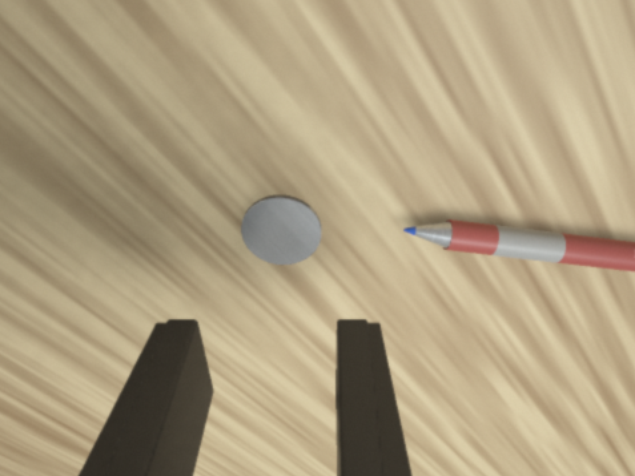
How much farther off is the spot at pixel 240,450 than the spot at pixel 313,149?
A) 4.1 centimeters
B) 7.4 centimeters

B

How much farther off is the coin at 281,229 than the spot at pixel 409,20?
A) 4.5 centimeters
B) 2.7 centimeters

B

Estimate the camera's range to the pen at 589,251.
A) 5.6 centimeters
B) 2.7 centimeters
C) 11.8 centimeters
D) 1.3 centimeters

C

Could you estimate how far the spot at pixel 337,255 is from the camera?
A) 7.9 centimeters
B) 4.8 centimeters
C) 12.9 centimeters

C

